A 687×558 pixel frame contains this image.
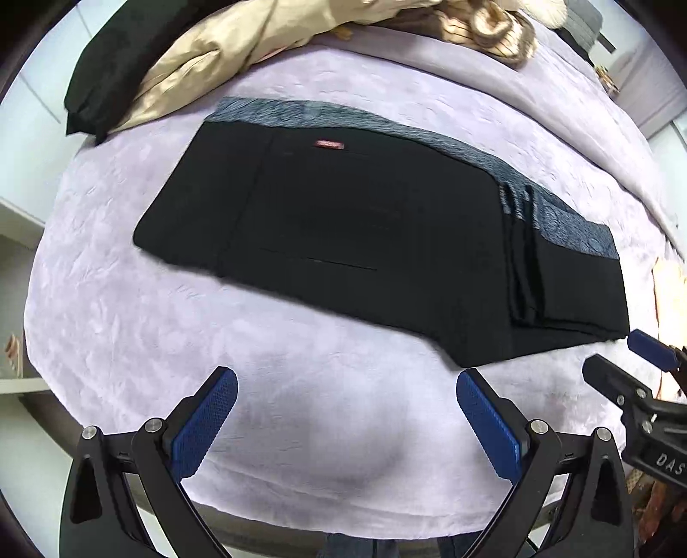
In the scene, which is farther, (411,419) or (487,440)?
(411,419)

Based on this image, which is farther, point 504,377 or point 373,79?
point 373,79

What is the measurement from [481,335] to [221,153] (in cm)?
27.7

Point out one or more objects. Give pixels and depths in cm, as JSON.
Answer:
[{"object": "purple blanket", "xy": [301, 365], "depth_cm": 19.4}]

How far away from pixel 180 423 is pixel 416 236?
0.20 metres

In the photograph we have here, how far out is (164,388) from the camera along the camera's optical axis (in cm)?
17.7

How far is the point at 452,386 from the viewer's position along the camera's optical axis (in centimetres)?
20.0

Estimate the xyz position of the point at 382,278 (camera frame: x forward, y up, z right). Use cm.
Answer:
(20.2, 1.0, 2.8)

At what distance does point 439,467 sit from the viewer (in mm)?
184

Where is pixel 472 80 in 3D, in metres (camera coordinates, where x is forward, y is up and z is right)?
(0.263, 0.310, 0.186)

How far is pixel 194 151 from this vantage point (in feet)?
0.67

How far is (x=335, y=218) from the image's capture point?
0.20 m

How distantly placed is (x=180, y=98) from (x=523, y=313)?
42.9cm

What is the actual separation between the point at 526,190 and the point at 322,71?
0.894ft

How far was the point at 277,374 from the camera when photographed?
191 millimetres

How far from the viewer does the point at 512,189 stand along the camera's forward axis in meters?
0.22

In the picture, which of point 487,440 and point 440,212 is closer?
point 487,440

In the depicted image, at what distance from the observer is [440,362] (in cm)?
20.4
